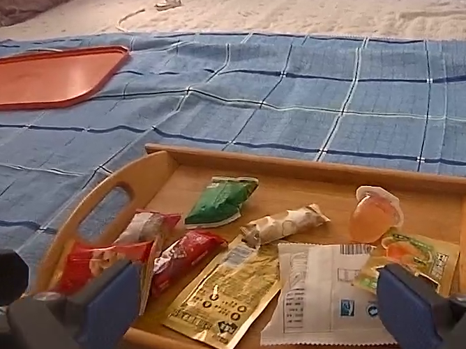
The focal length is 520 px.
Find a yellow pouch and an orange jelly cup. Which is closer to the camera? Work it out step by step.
Yellow pouch: at (222, 299), depth ≈ 37.2 cm
Orange jelly cup: at (376, 216), depth ≈ 41.4 cm
Depths: 37.2 < 41.4
Answer: yellow pouch
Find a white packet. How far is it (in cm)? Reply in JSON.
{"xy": [320, 292], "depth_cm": 33.4}
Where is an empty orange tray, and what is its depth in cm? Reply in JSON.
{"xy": [27, 83], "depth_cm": 84.7}
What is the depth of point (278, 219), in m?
0.441
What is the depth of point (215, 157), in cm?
53.9
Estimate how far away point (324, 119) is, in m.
0.646
